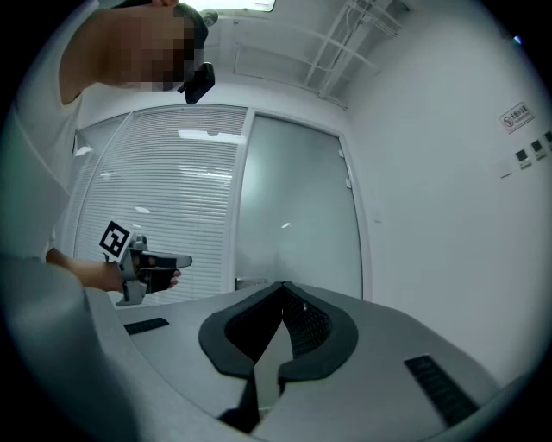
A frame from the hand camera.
[INFO] dist the handle at (x=251, y=282) to point (x=317, y=222): 557 mm
[INFO] camera depth of point (x=298, y=130): 1071 mm
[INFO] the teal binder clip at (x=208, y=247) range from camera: Can't see any teal binder clip
[INFO] lens-to-point (x=185, y=185) distance: 639 mm
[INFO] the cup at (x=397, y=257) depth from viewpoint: No cup in this image
